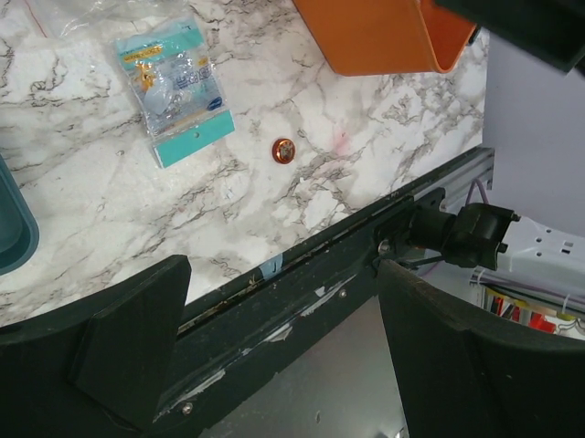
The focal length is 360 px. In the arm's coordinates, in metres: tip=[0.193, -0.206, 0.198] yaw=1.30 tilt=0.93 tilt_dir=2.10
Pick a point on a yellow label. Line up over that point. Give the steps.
Yellow label: at (147, 52)
Going straight down, the gripper lands at: (127, 204)
Error right in the image: about 0.019 m
Error up in the image: about 0.109 m
Image right, in the arm's axes = (cos(yaw), sin(yaw)) = (cos(1.30), sin(1.30)) = (0.267, 0.964)
Image up, in the arm's axes = (-sin(yaw), cos(yaw)) = (-0.964, 0.267)
Move = error right * image right + error up * image up = 0.019 * (0.267, 0.964) + 0.109 * (-0.964, 0.267) = (-0.100, 0.047) m
New position = tip + move = (0.193, -0.206) + (-0.100, 0.047) = (0.093, -0.159) m
Length of the move = sqrt((-0.100)^2 + 0.047^2) = 0.110 m
Lined up already (within 0.02 m)? 0.110 >= 0.02, so no
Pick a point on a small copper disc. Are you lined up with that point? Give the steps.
Small copper disc: at (283, 148)
Going straight down, the gripper lands at: (127, 204)
Error right in the image: about 0.155 m
Error up in the image: about 0.037 m
Image right, in the arm's axes = (cos(yaw), sin(yaw)) = (cos(1.30), sin(1.30)) = (0.267, 0.964)
Image up, in the arm's axes = (-sin(yaw), cos(yaw)) = (-0.964, 0.267)
Move = error right * image right + error up * image up = 0.155 * (0.267, 0.964) + 0.037 * (-0.964, 0.267) = (0.006, 0.159) m
New position = tip + move = (0.193, -0.206) + (0.006, 0.159) = (0.199, -0.047) m
Length of the move = sqrt(0.006^2 + 0.159^2) = 0.159 m
Lined up (within 0.02 m)? 0.159 >= 0.02, so no
